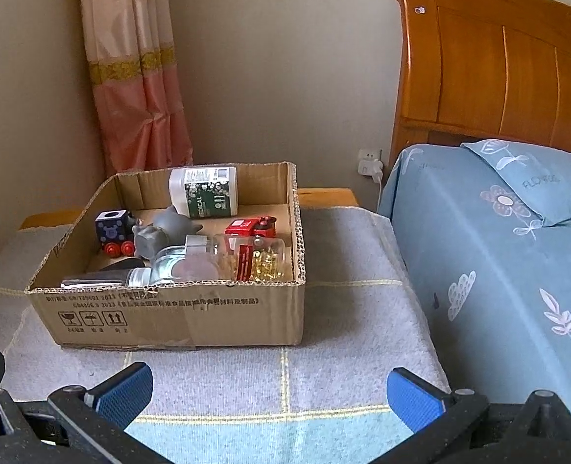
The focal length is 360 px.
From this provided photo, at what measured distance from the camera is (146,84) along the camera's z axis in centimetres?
83.7

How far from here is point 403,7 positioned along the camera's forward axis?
93.8 centimetres

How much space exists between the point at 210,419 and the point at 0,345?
267 mm

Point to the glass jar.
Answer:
(256, 256)

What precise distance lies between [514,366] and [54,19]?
1.18 meters

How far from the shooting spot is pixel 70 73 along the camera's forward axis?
74.4 centimetres

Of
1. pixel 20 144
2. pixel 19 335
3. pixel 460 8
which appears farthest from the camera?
pixel 460 8

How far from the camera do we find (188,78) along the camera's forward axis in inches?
44.51

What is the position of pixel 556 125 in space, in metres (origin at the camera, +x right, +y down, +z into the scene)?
(0.995, -0.438, 1.036)

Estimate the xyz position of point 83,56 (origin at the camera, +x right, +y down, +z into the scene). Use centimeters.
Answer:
(-53.2, -50.1, 79.9)

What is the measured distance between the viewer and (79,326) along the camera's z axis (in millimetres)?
290

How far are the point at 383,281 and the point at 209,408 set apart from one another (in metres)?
0.23

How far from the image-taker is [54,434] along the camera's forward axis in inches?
2.76

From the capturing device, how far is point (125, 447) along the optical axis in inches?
2.28

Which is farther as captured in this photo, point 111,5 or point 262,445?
point 111,5

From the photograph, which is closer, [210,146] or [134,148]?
[134,148]

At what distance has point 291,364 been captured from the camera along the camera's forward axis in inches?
12.03

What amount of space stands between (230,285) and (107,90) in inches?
31.49
